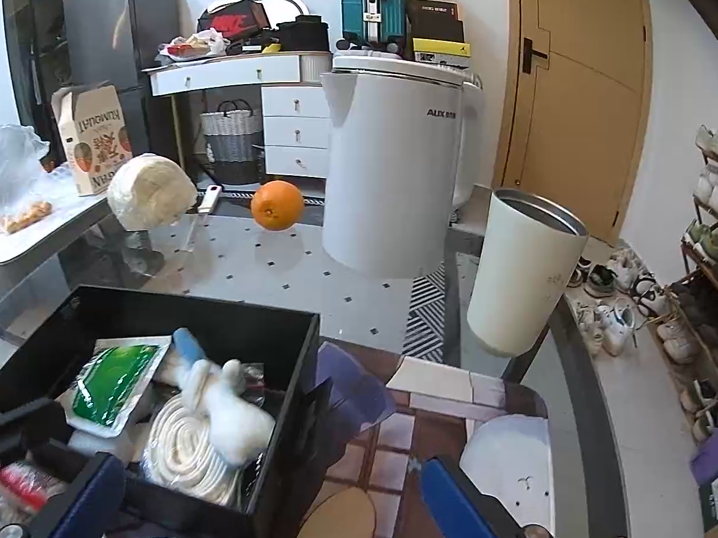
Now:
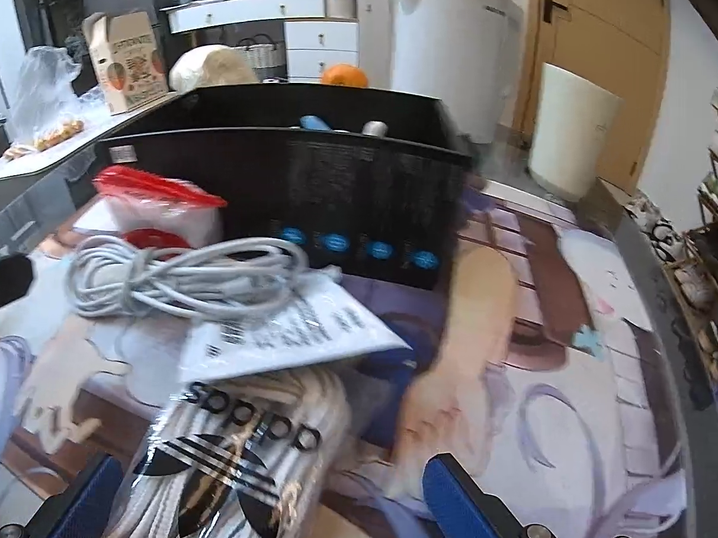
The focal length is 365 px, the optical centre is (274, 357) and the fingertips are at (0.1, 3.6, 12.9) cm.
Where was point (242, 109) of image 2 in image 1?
[122, 315]
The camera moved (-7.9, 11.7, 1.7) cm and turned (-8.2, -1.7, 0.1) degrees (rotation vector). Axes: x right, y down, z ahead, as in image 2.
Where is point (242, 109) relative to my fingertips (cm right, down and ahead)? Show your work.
Same point in image 1: (122, 315)
Lens distortion: too large to triangulate
Estimated depth ≈ 22.0 cm
Right of the camera ≈ -2.3 cm
Down from the camera ≈ -18.1 cm
From the fingertips = (right, down, depth) − fingertips = (-2.3, -18.1, 22.0) − (0.1, 3.6, 12.9) = (-2.4, -21.7, 9.1) cm
Is that point where the fingertips would close? no
